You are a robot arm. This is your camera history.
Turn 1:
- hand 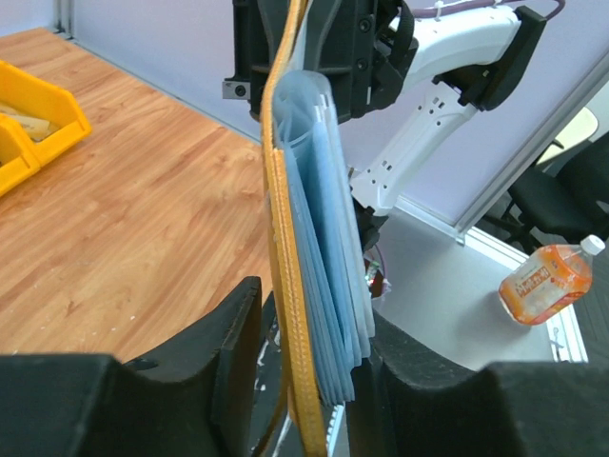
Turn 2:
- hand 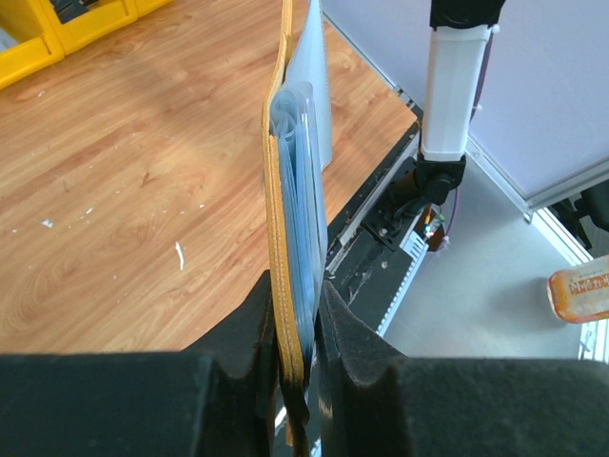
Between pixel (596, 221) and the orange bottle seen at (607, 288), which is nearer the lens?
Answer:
The orange bottle seen at (607, 288).
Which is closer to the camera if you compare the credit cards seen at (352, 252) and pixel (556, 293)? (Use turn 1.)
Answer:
The credit cards seen at (352, 252).
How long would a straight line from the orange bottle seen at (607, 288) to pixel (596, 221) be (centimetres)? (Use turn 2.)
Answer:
162.6 cm.
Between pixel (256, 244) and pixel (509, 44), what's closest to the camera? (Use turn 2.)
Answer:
Pixel (256, 244).
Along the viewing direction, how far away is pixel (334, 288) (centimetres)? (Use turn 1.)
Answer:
8.8 cm.
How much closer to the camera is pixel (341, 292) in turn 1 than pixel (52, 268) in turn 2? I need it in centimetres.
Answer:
31.5 cm.
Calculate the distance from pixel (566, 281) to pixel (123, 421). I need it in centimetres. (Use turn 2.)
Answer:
89.3 cm.
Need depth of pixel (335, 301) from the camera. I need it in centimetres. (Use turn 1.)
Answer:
8.8 cm.
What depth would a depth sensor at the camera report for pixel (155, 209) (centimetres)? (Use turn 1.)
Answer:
65.0 cm.
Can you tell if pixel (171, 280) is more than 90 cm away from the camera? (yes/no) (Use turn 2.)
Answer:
No.
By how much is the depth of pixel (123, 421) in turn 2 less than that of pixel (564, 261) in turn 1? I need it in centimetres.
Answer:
68.1 cm.
